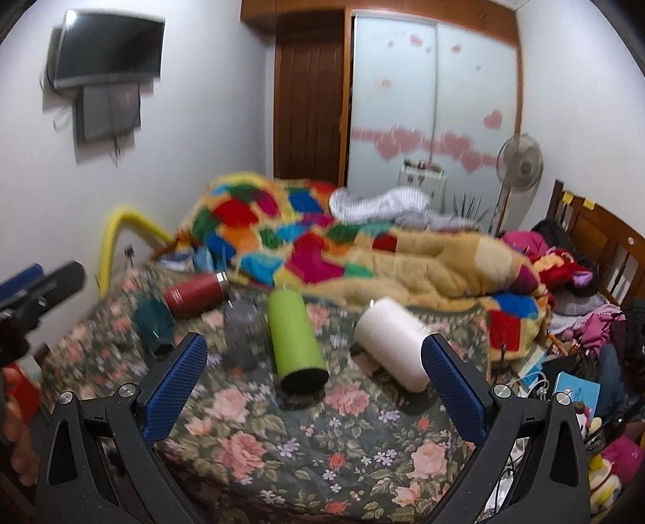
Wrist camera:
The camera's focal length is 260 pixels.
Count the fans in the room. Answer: There is one fan.
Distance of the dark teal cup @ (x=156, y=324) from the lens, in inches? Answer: 13.0 inches.
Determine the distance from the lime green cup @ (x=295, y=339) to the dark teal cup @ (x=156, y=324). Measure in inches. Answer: Close to 8.8 inches.
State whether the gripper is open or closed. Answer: It is open.
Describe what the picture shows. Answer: A robot gripper reaches over a bed with a floral cover, where several bottles or cups lie in front of a colourful patchwork blanket, with a wardrobe, a fan and a wall-mounted screen behind.
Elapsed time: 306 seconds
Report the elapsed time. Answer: The elapsed time is 306 seconds.
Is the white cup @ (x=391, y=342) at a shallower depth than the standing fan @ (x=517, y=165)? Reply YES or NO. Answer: YES.
